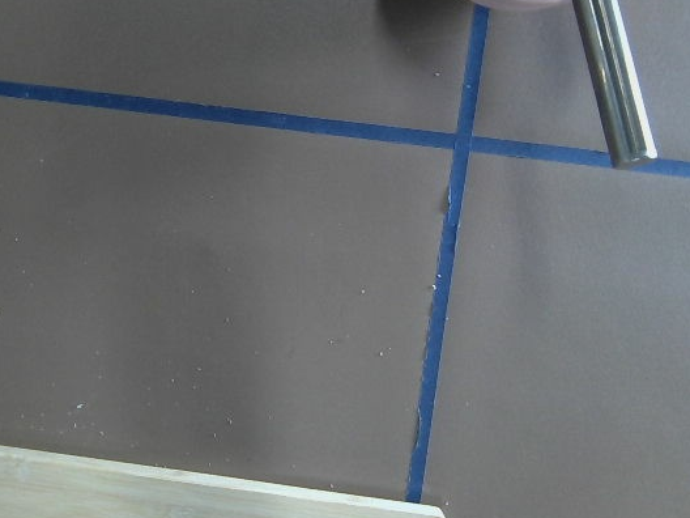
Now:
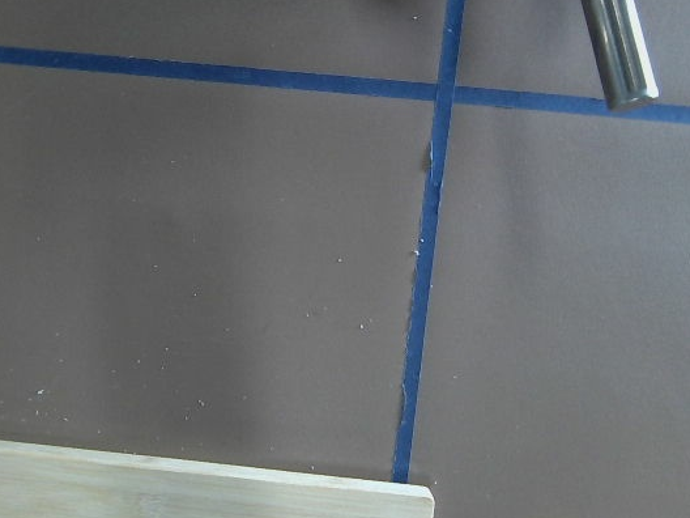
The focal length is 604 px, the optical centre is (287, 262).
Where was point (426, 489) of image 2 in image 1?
[438, 510]
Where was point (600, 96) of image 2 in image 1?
[605, 150]
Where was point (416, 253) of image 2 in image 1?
[433, 287]
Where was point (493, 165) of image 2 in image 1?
[506, 209]
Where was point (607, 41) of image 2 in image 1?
[611, 106]
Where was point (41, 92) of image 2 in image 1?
[94, 130]
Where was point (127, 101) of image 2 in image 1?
[173, 140]
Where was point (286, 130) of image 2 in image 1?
[317, 171]
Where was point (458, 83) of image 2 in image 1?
[474, 133]
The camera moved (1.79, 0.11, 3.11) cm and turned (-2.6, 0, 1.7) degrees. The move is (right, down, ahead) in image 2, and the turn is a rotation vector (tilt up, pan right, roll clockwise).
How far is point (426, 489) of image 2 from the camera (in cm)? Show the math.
Match in image 1: (438, 510)
Lens distortion: small
With the camera's turn undone = (438, 510) rotated by (2.6, 0, -1.7) degrees = (442, 474)
Shift in x = 442 − 426 = 16 px
Pixels from centre = 442 − 287 = 155 px
Depth = (focal length × move right − pixels from centre × move ahead) / shift = (604 × 1.79 − 155 × 3.11) / 16 = (1081.16 − 482.05) / 16 = 599.11 / 16 = 37.4 cm
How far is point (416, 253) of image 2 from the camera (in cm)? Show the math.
Match in image 1: (433, 287)
Lens distortion: small
With the camera's turn undone = (433, 287) rotated by (2.6, 0, -1.7) degrees = (433, 255)
Shift in x = 433 − 416 = 17 px
Pixels from centre = 433 − 287 = 146 px
Depth = (focal length × move right − pixels from centre × move ahead) / shift = (604 × 1.79 − 146 × 3.11) / 17 = (1081.16 − 454.06) / 17 = 627.1 / 17 = 36.9 cm
